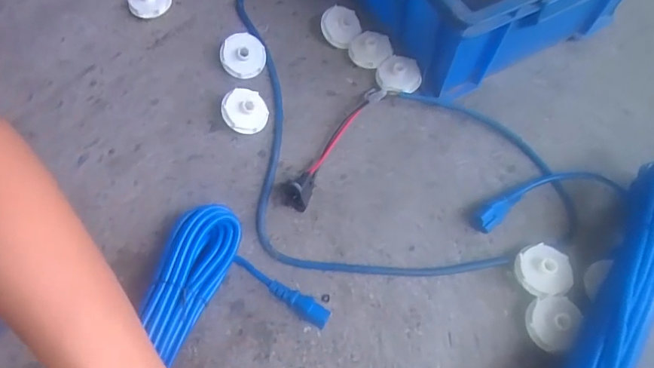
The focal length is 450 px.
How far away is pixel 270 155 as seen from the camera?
20.51 inches

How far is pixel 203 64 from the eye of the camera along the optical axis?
57.5 centimetres

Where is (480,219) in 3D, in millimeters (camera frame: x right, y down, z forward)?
(163, 38, 477)

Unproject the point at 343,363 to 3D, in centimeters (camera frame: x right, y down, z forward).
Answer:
(1.6, 17.1, 43.0)

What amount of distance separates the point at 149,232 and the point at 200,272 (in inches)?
3.93

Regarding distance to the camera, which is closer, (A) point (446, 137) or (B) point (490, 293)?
(B) point (490, 293)

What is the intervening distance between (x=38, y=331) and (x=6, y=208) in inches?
2.85

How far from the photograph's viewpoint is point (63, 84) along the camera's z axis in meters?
0.557

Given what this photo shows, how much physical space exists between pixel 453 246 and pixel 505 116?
18.2cm

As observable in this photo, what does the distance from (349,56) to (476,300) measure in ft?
1.090

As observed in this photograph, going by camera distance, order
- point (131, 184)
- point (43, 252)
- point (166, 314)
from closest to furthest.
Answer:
point (43, 252), point (166, 314), point (131, 184)

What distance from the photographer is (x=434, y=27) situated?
1.641ft

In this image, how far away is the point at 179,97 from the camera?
0.555m

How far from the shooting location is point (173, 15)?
0.611 meters

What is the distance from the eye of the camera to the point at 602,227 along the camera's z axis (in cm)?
49.1

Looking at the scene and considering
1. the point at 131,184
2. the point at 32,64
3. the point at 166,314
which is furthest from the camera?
the point at 32,64

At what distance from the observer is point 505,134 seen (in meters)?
0.538

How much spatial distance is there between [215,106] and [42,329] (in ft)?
1.132

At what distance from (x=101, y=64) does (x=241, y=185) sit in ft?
0.853

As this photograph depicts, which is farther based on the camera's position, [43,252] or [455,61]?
[455,61]

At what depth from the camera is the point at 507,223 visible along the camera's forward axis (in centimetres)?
48.5

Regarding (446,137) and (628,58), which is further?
(628,58)

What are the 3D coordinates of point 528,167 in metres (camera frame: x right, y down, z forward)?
(0.233, -0.019, 0.520)
